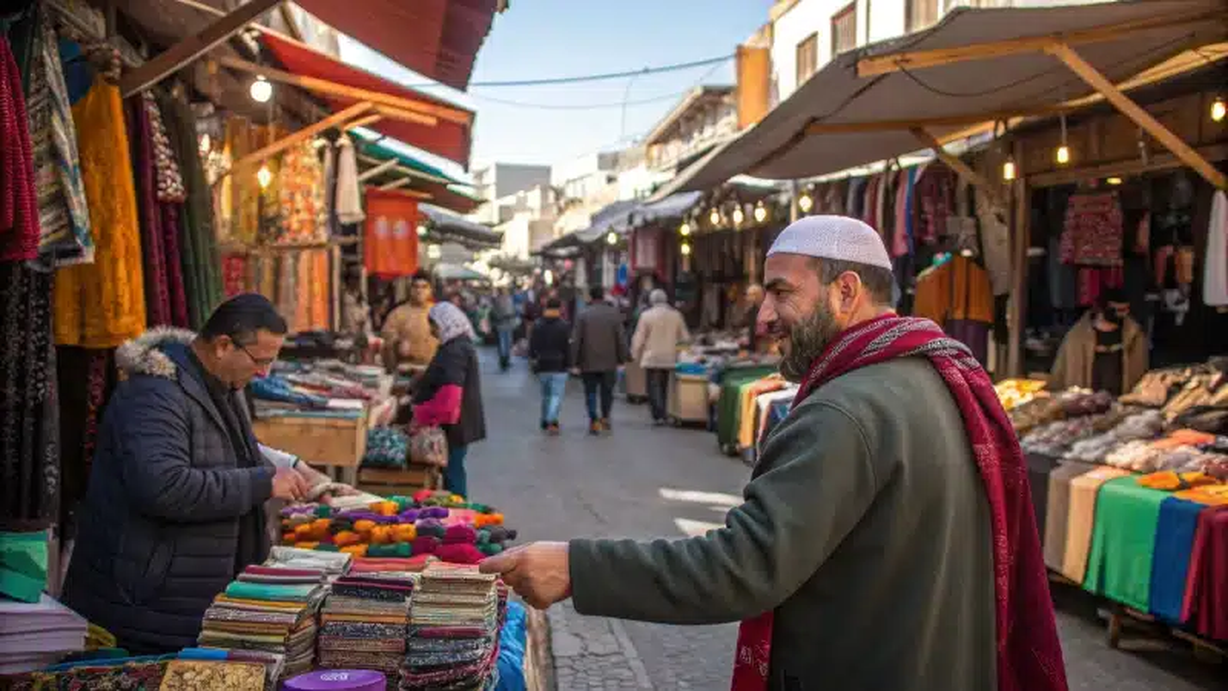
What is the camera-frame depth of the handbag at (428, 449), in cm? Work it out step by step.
Edge pixels: (429, 426), (429, 465)
Physical size across the line of sight ≈ 28.1 cm
Size in the image = 465 − 426 = 39 px
Focal length ≈ 1140 px
Distance from the camera = focal length × physical size / size in the image = 1140 × 28.1 / 39 = 821.4 cm
